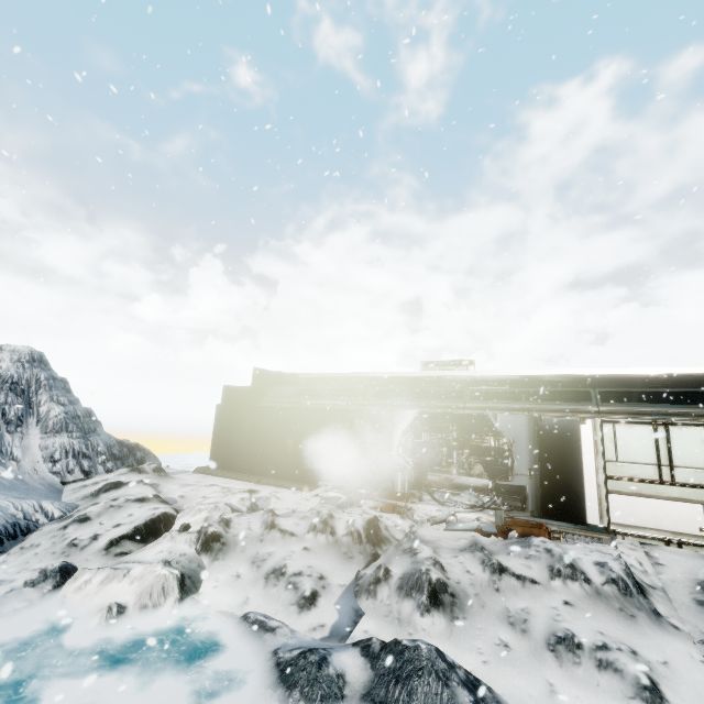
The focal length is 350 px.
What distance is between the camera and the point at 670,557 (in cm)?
774

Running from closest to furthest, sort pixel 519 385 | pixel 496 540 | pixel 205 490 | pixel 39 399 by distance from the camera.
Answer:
pixel 496 540
pixel 205 490
pixel 519 385
pixel 39 399

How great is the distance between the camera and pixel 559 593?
19.9 ft

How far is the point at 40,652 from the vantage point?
5.29m

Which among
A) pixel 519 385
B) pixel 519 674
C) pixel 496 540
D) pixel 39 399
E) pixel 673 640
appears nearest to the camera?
pixel 519 674

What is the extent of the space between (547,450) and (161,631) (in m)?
9.73

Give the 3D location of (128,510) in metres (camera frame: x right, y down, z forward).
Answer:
(-5.80, 4.12, 9.12)

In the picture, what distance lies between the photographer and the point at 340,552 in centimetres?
753

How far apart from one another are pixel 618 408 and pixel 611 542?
11.4ft

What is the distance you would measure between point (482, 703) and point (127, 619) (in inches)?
220

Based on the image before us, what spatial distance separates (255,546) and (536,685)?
18.1ft

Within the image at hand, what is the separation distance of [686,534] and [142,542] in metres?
12.6

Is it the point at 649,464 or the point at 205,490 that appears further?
the point at 205,490

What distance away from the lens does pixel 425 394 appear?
56.4 feet

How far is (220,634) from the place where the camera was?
585cm

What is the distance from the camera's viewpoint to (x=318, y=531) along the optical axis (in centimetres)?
799

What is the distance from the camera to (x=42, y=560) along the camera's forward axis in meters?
7.47

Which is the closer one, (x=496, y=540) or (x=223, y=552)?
(x=223, y=552)

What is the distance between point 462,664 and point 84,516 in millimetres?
9160

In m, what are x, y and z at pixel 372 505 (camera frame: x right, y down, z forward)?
(0.59, 4.45, 10.21)

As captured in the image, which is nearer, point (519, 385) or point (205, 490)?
point (205, 490)

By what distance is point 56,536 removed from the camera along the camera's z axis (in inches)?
328

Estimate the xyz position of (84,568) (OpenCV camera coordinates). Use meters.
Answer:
(-5.12, 4.13, 6.73)
